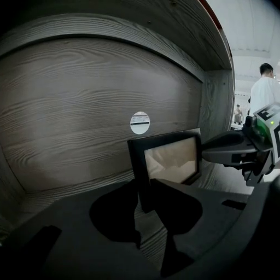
Relative to the camera, the surface at column 217, row 146 sits at a depth of 13 cm.
The distance between the camera and the round white disc at column 140, row 123 comes out to 18 cm.
In the comparison between the surface at column 177, row 169 and the surface at column 146, row 74, the closer to the camera is the surface at column 177, row 169.
